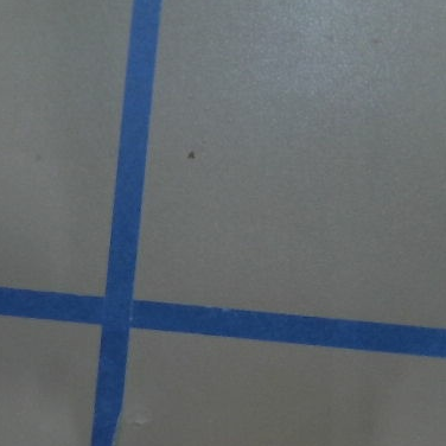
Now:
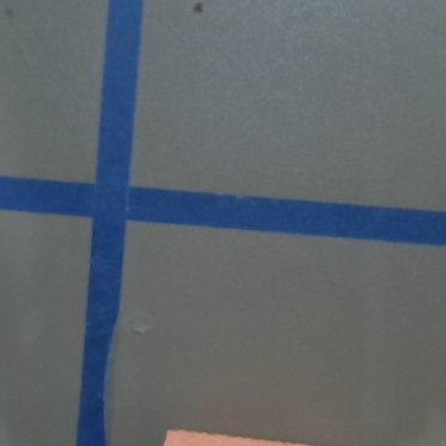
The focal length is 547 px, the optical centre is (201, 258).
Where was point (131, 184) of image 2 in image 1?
[134, 298]
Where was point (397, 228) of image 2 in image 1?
[359, 338]
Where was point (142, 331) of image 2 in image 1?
[142, 422]
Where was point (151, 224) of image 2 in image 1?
[150, 331]
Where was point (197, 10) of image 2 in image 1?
[190, 157]
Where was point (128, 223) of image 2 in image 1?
[132, 330]
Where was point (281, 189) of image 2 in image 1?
[260, 303]
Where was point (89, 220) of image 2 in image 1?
[99, 327]
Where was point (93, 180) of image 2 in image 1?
[103, 294]
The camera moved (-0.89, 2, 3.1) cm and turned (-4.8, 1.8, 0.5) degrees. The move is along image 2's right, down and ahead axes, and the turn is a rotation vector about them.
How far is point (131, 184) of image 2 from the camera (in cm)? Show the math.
In image 1: (134, 298)
Lens distortion: small
With the camera's turn undone = (134, 298) rotated by (4.8, -1.8, -0.5) degrees = (117, 253)
Shift in y = 253 - 184 = 69 px
Pixels from centre = 253 - 258 = -5 px
Depth = (focal length * move down - pixels from centre * move ahead) / shift = (547 * 2 - (-5) * 3.1) / 69 = (1094 - (-15.5)) / 69 = 1109.5 / 69 = 16.1 cm
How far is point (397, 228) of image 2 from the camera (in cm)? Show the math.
In image 1: (359, 338)
Lens distortion: small
With the camera's turn undone = (359, 338) rotated by (4.8, -1.8, -0.5) degrees = (340, 290)
Shift in y = 290 - 228 = 62 px
Pixels from centre = 290 - 258 = 32 px
Depth = (focal length * move down - pixels from centre * move ahead) / shift = (547 * 2 - 32 * 3.1) / 62 = (1094 - 99.2) / 62 = 994.8 / 62 = 16.0 cm
